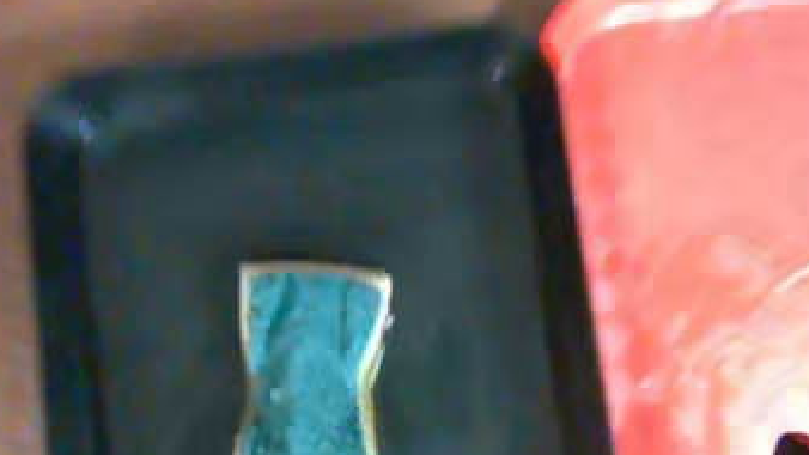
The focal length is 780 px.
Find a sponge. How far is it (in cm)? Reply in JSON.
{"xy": [314, 401], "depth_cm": 27.0}
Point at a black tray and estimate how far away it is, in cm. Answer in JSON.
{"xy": [159, 255], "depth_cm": 30.1}
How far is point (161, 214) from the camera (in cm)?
30.3
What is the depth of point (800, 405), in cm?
30.2
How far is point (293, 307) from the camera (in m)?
0.272
